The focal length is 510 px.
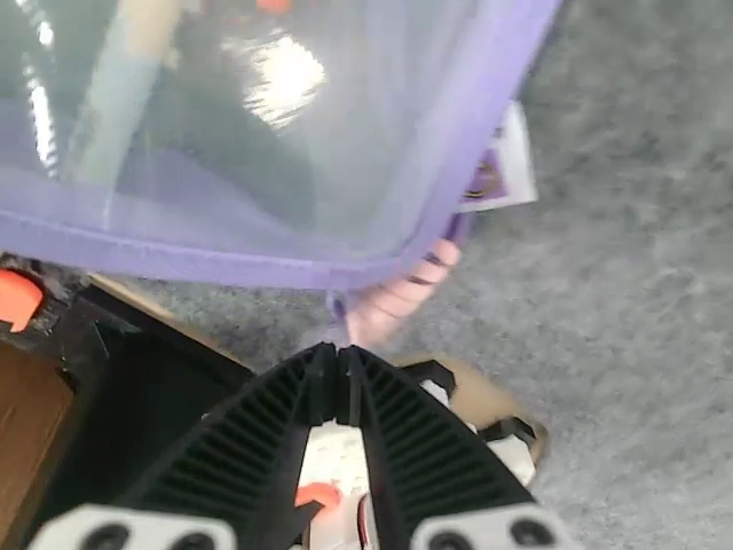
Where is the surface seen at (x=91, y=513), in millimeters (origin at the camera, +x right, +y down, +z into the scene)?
(-40, 33, 73)

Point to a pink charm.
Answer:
(395, 300)

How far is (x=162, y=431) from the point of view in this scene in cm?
16.4

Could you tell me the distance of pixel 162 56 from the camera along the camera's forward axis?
5.07 inches

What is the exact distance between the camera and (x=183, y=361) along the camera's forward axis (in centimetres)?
18.2

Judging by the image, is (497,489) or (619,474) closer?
(497,489)

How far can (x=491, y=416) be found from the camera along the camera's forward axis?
21.6 centimetres

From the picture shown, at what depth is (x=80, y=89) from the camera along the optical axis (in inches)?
5.21

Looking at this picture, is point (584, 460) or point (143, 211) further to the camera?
point (584, 460)

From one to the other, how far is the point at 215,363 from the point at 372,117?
0.342ft

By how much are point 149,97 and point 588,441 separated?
211 mm

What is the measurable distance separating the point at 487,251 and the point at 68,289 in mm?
135

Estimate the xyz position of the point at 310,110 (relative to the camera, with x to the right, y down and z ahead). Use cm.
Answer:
(-1.8, -4.4, 13.8)

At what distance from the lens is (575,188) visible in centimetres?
15.5

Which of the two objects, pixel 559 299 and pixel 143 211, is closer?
pixel 143 211

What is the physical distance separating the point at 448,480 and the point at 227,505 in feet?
0.12

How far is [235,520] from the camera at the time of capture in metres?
0.08

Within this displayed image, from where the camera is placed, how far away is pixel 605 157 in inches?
5.89
